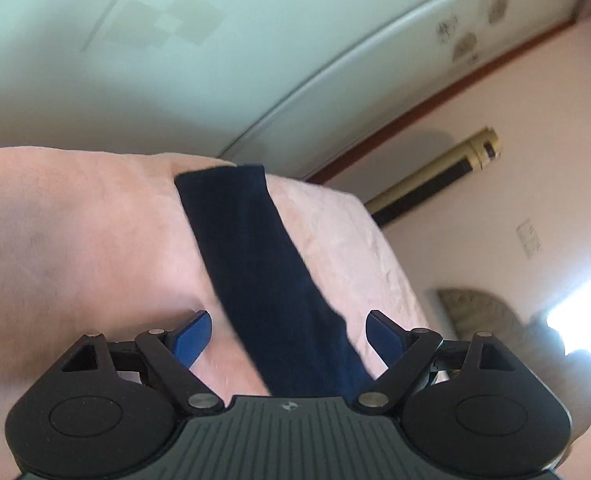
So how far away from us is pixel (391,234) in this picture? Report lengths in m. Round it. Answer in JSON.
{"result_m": 1.30}
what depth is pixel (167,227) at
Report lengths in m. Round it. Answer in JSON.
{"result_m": 0.14}
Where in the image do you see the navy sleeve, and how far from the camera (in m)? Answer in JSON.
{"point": [254, 259], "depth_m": 0.18}
